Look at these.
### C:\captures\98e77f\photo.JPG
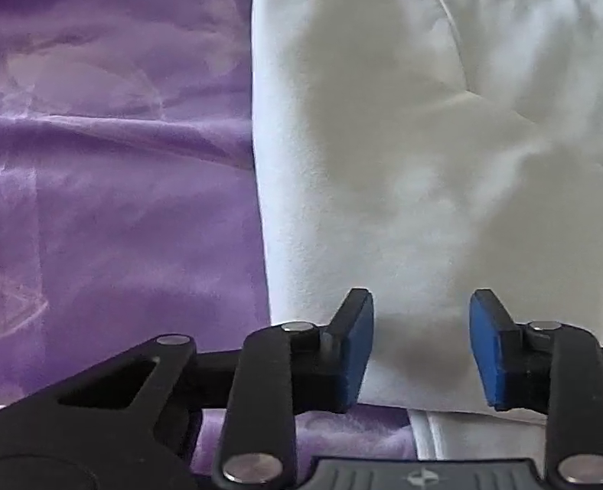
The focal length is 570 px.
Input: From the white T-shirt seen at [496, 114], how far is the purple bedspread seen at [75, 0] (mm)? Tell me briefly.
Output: Just about 203 mm.
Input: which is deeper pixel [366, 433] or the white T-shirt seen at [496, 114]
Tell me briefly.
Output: That's the white T-shirt seen at [496, 114].
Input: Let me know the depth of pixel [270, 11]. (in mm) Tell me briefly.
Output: It's about 247 mm away.
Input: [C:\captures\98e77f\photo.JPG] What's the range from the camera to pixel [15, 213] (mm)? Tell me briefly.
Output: Its depth is about 174 mm.
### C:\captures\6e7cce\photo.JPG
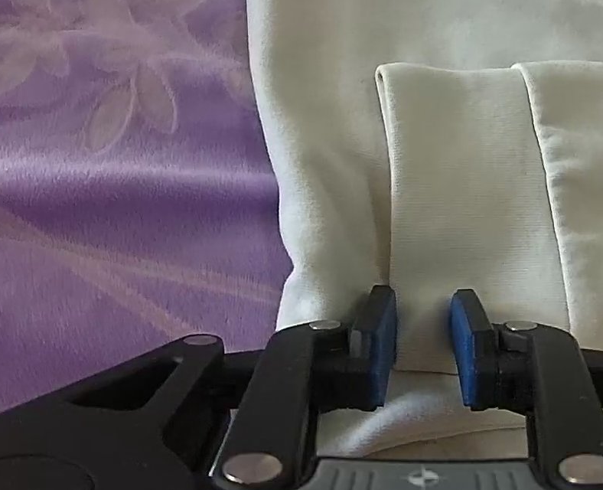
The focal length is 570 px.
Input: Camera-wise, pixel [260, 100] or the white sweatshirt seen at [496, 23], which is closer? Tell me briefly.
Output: It's pixel [260, 100].
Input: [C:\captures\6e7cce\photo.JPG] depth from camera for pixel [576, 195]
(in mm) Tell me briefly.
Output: I'd estimate 172 mm.
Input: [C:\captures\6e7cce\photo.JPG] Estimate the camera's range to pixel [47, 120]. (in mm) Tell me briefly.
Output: Pixel [47, 120] sits about 163 mm away.
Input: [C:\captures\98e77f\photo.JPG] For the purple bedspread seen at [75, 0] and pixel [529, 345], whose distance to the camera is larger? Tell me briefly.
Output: The purple bedspread seen at [75, 0] is further away.
